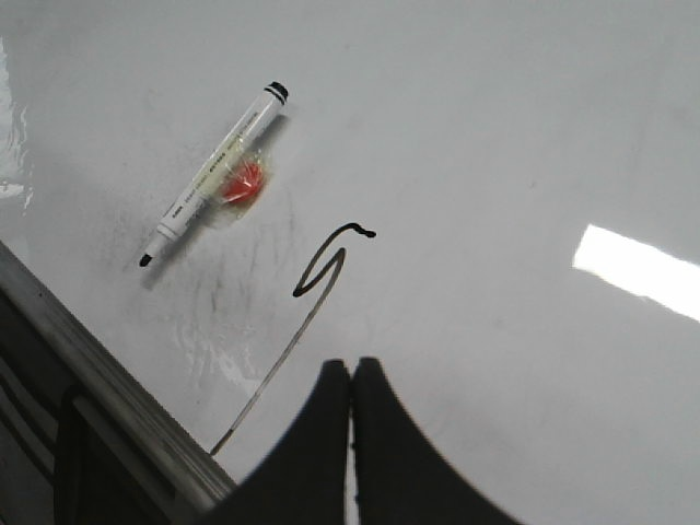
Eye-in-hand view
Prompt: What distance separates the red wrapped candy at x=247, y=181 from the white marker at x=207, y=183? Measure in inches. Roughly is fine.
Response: Looks like 1 inch.

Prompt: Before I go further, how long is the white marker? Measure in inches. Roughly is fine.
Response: Roughly 6 inches at its longest.

